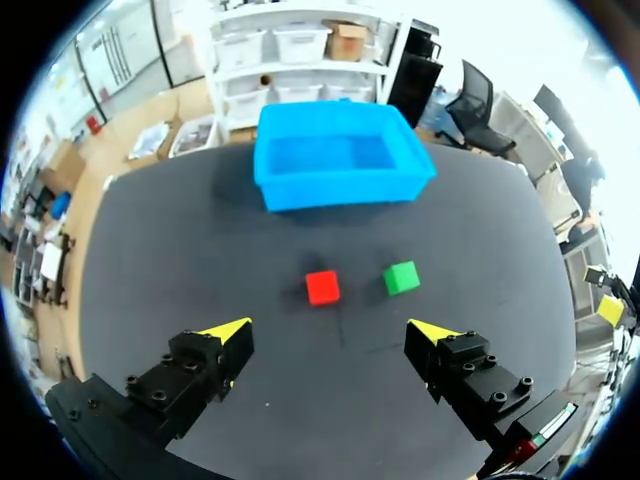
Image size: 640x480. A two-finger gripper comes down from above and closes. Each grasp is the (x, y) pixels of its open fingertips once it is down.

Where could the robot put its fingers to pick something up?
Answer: [[396, 260], [398, 302]]

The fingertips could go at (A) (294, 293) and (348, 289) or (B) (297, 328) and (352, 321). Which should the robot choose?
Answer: A

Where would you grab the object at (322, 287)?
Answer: [[297, 294], [343, 286]]

